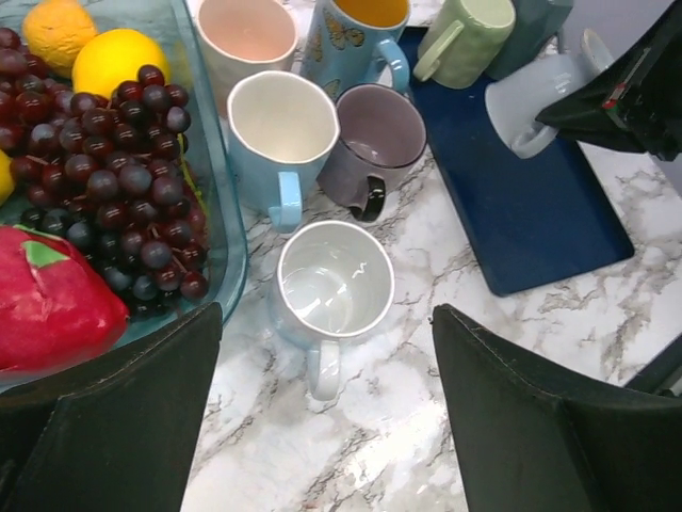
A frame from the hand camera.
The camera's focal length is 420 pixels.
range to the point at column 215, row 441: 0.322 meters
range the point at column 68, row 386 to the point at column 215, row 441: 0.275 meters
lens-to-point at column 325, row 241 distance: 0.338 meters
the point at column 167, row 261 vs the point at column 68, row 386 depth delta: 0.212 meters
